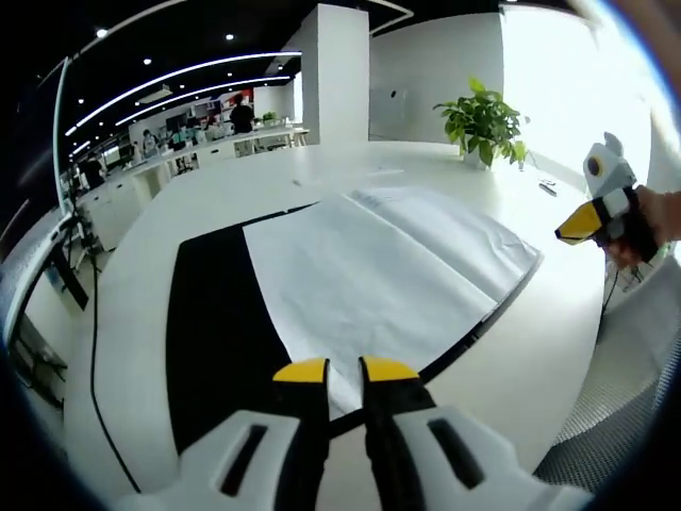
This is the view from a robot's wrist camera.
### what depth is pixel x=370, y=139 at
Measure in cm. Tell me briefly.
I'd estimate 354.3 cm.

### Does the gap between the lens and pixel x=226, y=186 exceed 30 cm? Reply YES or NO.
YES.

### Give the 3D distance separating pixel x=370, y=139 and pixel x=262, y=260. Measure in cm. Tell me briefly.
~390.3 cm

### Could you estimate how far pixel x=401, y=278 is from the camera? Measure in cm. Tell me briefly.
I'd say 21.8 cm.

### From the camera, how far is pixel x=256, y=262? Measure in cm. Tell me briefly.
Roughly 25.1 cm.

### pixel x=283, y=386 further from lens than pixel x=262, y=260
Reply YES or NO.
NO.

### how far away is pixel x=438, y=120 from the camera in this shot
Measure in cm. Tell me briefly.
Depth: 234.6 cm.

